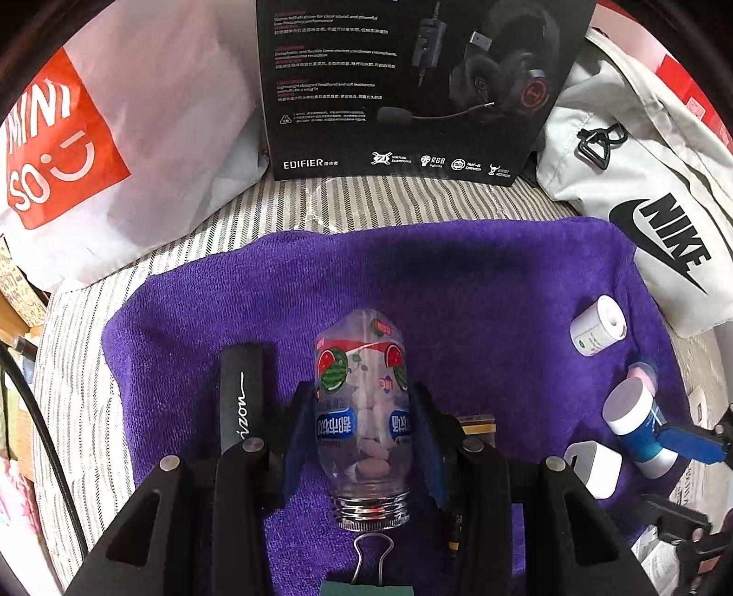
Q: please estimate depth for the black tube at <241, 400>
No need to be exact.
A: Approx. 106 mm.
Q: I'd like the distance from the camera to the purple towel at <459, 293>. No need to be exact.
A: Approx. 153 mm.
Q: If you measured from the camera, would the surface at <431, 182> or the surface at <557, 408> be closer?
A: The surface at <557, 408>.
Q: How far into the scene is the surface at <522, 148>, counting from the camera? No need to be exact.
A: Approx. 187 mm.
Q: how far away is the surface at <212, 427> from the camera in this shot
No need to be exact.
A: Approx. 102 mm.
Q: What distance separates the surface at <448, 288> from the camera? No need to be exact.
A: Approx. 151 mm.
